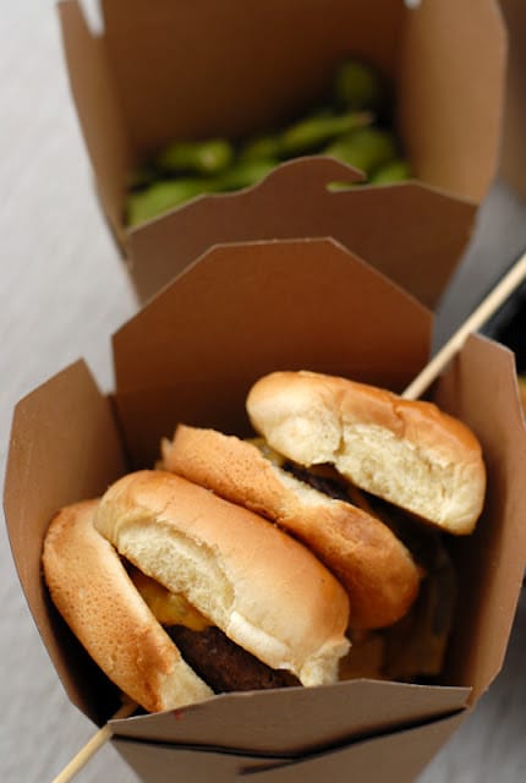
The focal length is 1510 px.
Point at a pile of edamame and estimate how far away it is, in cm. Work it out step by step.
Pixel: (263, 152)
Edge pixels: (129, 193), (390, 115)
Size in pixels = √((390 - 129)² + (193 - 115)²) = 272 px
Real size ≈ 9.4 cm
Distance = focal length × real size / size in pixels = 1510 × 9.4 / 272 = 52.2 cm
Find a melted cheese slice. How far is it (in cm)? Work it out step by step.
Pixel: (168, 603)
Edge pixels: (130, 576), (203, 629)
Size in pixels = √((203 - 130)² + (629 - 576)²) = 90 px
Real size ≈ 2.1 cm
Distance = focal length × real size / size in pixels = 1510 × 2.1 / 90 = 35.2 cm
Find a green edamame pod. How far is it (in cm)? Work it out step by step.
Pixel: (319, 131)
Edge pixels: (280, 146), (370, 114)
Size in pixels = √((370 - 280)² + (146 - 114)²) = 96 px
Real size ≈ 3.2 cm
Distance = focal length × real size / size in pixels = 1510 × 3.2 / 96 = 50.3 cm
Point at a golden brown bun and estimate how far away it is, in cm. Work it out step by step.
Pixel: (230, 571)
Edge pixels: (113, 486), (345, 652)
Size in pixels = √((345 - 113)² + (652 - 486)²) = 285 px
Real size ≈ 6.6 cm
Distance = focal length × real size / size in pixels = 1510 × 6.6 / 285 = 35.0 cm
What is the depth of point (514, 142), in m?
0.52
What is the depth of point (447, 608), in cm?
40.4
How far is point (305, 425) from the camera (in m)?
0.36
